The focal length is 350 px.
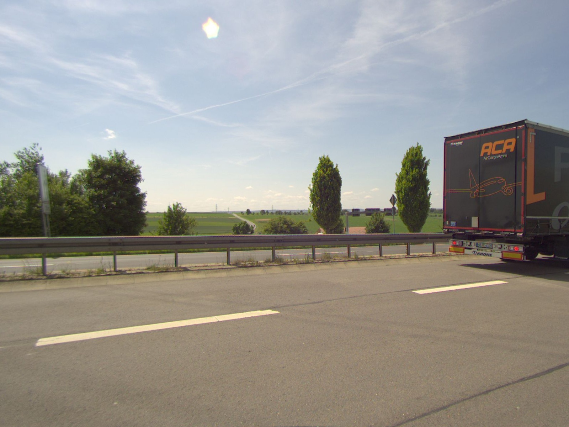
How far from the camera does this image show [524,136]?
29.2 feet

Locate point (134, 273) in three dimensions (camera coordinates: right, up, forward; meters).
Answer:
(-3.22, -1.25, 7.73)

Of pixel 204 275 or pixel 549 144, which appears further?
pixel 549 144

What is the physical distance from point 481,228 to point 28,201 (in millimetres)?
34473

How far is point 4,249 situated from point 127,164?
33225 mm

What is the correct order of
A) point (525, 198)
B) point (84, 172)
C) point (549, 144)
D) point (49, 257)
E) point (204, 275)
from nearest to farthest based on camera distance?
point (204, 275)
point (525, 198)
point (549, 144)
point (49, 257)
point (84, 172)

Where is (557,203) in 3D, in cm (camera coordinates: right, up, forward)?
(787, 29, 967)

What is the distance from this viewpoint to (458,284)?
735 cm

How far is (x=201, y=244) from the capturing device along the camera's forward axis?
8798 millimetres

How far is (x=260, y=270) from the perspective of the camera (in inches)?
347

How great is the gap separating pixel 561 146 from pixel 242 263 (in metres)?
9.72

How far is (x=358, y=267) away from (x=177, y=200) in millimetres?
35189

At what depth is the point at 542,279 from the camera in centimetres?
799

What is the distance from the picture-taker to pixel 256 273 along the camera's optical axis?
8653 millimetres

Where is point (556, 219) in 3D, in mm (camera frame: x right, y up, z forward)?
(7823, -157, 9618)

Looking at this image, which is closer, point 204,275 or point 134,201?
point 204,275

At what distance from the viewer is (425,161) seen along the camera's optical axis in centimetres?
3464

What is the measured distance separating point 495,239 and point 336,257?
19.9 ft

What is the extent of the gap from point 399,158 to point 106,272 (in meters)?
33.1

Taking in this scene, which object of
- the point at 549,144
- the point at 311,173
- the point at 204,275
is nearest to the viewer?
the point at 204,275

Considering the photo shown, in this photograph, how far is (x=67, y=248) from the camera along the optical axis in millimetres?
7536

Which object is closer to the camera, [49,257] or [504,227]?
[504,227]

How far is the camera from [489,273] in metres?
8.87
